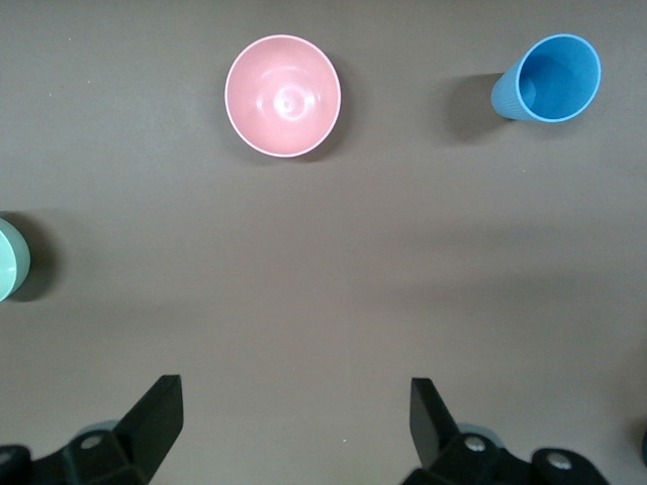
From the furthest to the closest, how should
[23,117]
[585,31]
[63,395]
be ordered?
1. [63,395]
2. [23,117]
3. [585,31]

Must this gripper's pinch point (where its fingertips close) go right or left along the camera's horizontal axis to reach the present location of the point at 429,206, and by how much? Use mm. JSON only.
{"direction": "right", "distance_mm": 149}

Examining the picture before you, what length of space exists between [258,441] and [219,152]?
446mm

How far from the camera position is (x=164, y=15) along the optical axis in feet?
1.604

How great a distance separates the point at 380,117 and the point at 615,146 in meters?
0.303

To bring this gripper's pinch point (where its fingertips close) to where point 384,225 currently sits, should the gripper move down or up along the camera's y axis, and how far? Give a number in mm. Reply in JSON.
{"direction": "up", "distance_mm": 85}

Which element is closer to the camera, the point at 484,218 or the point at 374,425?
the point at 484,218

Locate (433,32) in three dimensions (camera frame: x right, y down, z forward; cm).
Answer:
(13.2, -26.1, 47.9)

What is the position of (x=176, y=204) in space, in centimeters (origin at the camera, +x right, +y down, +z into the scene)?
(-20.7, -5.5, 54.0)

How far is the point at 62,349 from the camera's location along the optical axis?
0.596 meters

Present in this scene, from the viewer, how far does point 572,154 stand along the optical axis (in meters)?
0.501

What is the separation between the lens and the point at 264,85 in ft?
1.584

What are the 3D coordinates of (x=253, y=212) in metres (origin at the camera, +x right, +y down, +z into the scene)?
(-0.100, -0.043, 0.536)

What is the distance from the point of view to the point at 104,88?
51.1cm

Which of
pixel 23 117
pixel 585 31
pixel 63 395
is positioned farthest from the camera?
pixel 63 395

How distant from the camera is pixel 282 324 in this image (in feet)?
1.866

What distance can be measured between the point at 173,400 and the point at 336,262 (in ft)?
1.345

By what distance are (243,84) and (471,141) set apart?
0.296 meters

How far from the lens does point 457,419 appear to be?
1.937 feet

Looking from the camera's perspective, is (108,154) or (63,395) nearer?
(108,154)

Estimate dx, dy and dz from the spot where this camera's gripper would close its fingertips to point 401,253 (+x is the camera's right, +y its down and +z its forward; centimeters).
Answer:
(11.5, -4.7, 37.5)

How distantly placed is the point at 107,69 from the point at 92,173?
139 millimetres

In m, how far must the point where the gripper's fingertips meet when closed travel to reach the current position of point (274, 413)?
0.488

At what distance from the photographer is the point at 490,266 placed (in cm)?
53.7

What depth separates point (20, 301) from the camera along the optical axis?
58.2 centimetres

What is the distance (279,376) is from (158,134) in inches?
15.13

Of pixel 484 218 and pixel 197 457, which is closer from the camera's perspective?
pixel 484 218
